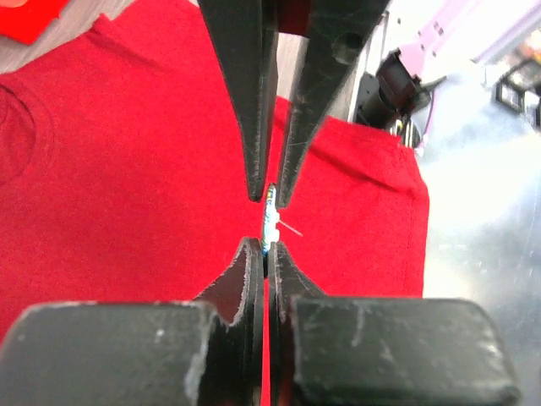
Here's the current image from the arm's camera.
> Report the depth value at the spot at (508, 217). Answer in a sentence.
It's about 61.2 centimeters away.
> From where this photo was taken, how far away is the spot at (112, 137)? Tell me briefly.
Approximately 43.3 centimeters.
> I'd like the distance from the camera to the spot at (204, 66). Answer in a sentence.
Its depth is about 51.5 centimeters.
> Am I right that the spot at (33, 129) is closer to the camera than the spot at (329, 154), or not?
yes
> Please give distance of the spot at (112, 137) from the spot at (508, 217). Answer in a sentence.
It's about 68.3 centimeters.
